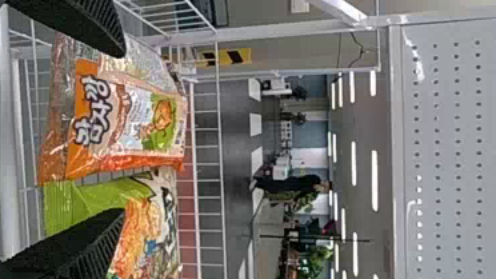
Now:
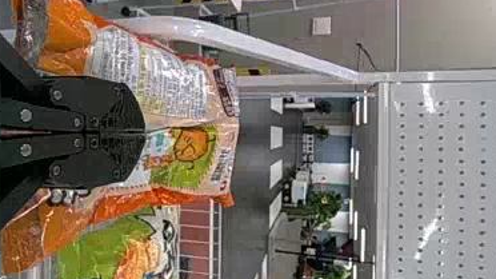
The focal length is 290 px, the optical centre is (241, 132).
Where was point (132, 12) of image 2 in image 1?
out of view
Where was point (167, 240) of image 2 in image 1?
[167, 208]
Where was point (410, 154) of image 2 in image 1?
[424, 101]
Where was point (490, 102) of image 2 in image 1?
out of view
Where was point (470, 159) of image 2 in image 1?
[486, 102]
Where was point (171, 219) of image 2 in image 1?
[169, 187]
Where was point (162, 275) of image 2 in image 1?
[163, 246]
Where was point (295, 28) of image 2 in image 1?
[274, 7]
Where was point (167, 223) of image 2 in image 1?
[165, 191]
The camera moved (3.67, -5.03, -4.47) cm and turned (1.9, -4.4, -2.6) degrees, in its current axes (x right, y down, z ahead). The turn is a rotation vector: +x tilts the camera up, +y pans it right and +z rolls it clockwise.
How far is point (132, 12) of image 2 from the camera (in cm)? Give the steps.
In image 1: out of view, so can't triangulate
Depth by eye ~ 182.0 cm
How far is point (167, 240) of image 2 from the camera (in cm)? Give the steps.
In image 1: (167, 208)
Lens distortion: small
Corrected for the turn = (167, 208) rotated by (-1.9, 4.4, 2.6) degrees = (186, 214)
Disparity in y = 214 - 240 = -26 px
Pixels from centre = 214 - 132 = 82 px
Depth = (focal length * move down - pixels from centre * move ahead) / disparity = (290 * (-5.03) - 82 * (-4.47)) / (-26) = (-1458.7 - (-366.54)) / (-26) = -1092.16 / (-26) = 42.0 cm
